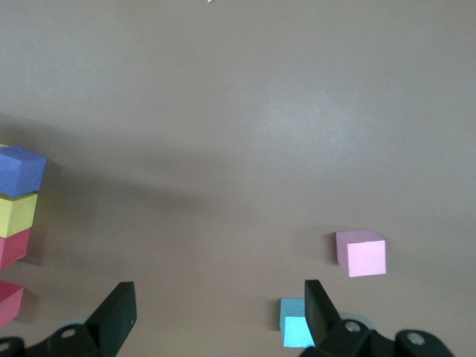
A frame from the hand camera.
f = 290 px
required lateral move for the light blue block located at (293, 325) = right
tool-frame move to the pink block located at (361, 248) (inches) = 8.2 right, then 3.4 down, then 11.3 forward
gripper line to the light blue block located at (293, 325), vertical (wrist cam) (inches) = 8.8 down
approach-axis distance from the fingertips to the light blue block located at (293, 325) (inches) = 11.6
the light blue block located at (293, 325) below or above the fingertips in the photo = below
